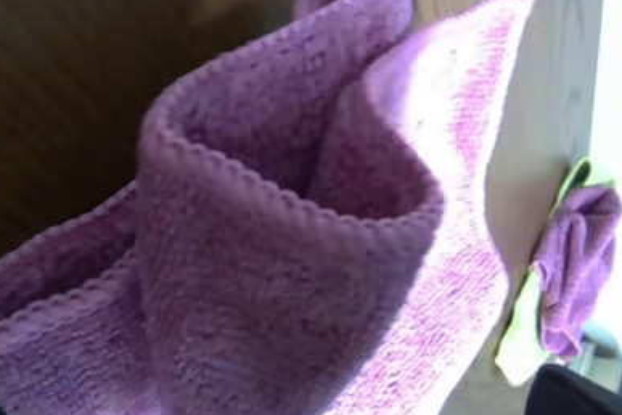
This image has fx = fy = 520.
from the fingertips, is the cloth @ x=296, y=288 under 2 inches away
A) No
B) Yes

B

